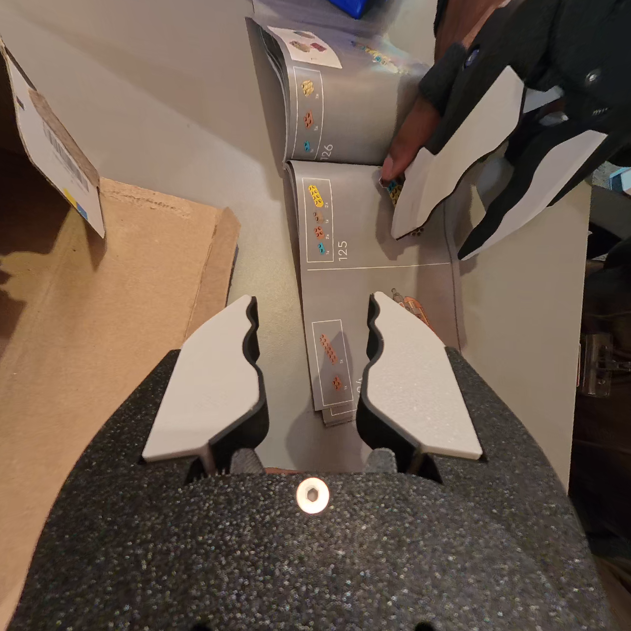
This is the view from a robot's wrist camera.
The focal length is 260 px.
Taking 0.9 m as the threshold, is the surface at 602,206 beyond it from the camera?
no
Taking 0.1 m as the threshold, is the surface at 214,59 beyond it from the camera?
yes
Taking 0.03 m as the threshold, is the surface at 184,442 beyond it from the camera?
yes
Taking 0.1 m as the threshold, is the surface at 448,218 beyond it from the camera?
yes
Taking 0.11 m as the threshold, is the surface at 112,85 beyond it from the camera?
yes
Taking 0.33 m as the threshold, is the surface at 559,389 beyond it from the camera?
no
